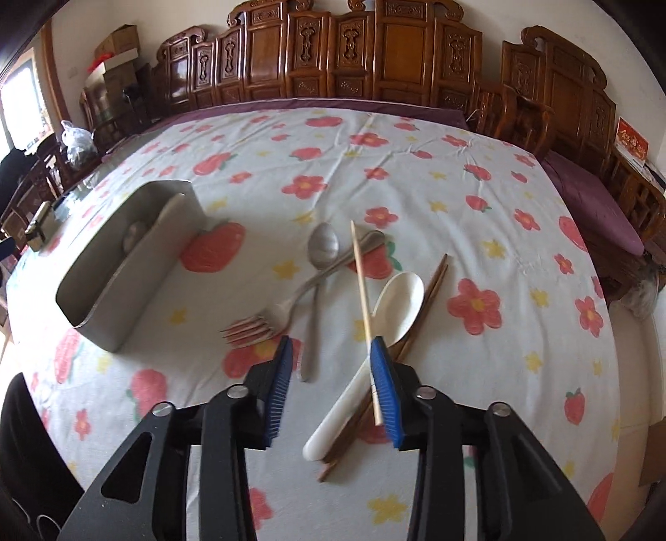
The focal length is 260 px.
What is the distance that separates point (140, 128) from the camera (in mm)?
1169

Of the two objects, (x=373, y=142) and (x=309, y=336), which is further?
(x=373, y=142)

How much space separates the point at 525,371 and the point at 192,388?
27.1 cm

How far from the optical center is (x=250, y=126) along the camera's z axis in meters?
0.49

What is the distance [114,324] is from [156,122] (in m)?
1.84

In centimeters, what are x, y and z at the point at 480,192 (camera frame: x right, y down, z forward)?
(21.1, -12.5, 30.2)

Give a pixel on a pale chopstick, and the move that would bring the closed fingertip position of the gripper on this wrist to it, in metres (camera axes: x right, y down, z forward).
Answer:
[363, 296], offset (0.024, -0.024, 0.077)

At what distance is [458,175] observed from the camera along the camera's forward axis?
12.82 inches

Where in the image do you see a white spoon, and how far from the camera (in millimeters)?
(397, 300), 193 millimeters

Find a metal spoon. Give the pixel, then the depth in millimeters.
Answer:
(323, 250), 242 millimeters

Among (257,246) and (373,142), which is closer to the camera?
(257,246)

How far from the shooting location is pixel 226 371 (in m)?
0.18

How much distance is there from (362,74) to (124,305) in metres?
1.24

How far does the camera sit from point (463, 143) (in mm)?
406

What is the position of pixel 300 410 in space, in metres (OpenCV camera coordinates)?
(-0.021, 0.089, 0.159)

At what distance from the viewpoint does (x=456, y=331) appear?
18.7 cm

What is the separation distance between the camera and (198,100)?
1.16m

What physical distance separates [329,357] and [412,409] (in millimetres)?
116

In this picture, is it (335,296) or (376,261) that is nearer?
(335,296)

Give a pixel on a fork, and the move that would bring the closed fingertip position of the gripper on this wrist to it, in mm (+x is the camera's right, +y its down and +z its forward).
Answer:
[254, 327], offset (-63, 1, 70)

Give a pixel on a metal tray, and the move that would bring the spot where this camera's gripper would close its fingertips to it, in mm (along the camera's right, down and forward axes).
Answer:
(125, 287), offset (-193, -30, 54)

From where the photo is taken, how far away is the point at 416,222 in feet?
0.87

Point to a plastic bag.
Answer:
(77, 142)
